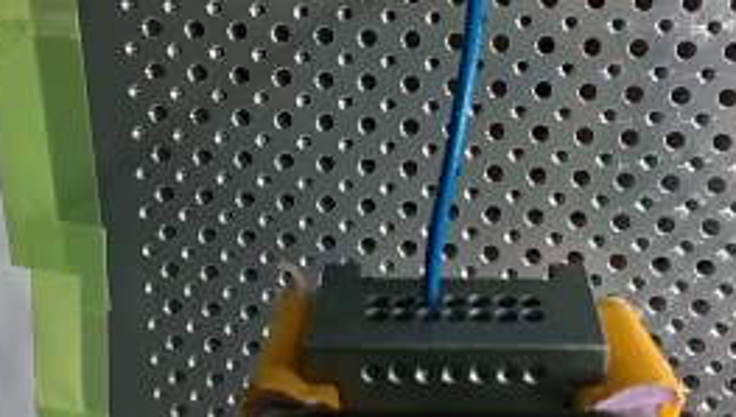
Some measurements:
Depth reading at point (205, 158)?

41.7 centimetres

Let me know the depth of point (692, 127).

36.4 centimetres

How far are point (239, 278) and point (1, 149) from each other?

13.1 centimetres

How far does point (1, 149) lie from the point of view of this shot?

43.1 centimetres

